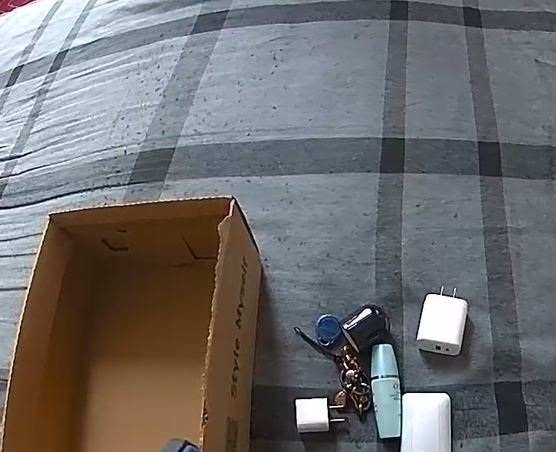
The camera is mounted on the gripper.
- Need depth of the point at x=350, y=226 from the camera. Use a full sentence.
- The depth of the point at x=350, y=226 is 50.3 cm.
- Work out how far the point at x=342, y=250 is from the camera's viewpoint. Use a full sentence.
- The distance between the lens and the point at x=342, y=250 is 48.9 cm.
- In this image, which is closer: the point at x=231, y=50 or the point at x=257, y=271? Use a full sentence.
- Depth-wise, of the point at x=231, y=50 and the point at x=257, y=271, the nearer is the point at x=257, y=271.
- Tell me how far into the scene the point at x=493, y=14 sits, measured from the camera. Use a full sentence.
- From the lens, the point at x=493, y=14 is about 64.7 cm away.
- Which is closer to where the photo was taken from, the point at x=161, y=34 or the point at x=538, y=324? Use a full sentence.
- Checking the point at x=161, y=34 against the point at x=538, y=324, the one with less depth is the point at x=538, y=324.
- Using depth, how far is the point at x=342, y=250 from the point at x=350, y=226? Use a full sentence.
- The point at x=350, y=226 lies at a distance from the point at x=342, y=250 of about 3.0 cm.
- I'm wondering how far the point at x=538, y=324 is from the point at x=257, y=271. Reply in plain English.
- Straight-line distance, the point at x=257, y=271 to the point at x=538, y=324: 28.6 cm.
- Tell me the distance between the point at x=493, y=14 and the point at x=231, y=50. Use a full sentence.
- The distance from the point at x=493, y=14 to the point at x=231, y=50 is 41.1 cm.
